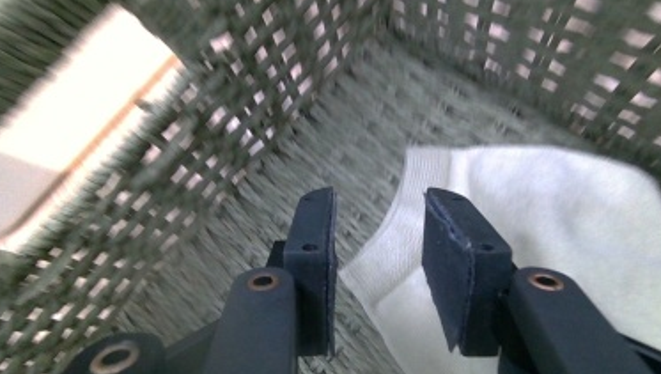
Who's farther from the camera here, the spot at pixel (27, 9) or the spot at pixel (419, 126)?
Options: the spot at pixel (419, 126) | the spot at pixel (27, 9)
the spot at pixel (419, 126)
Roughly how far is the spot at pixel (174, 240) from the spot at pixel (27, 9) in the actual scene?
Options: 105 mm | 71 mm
105 mm
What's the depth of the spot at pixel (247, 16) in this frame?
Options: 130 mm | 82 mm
130 mm
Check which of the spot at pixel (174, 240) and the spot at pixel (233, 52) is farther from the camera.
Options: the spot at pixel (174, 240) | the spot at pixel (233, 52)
the spot at pixel (174, 240)
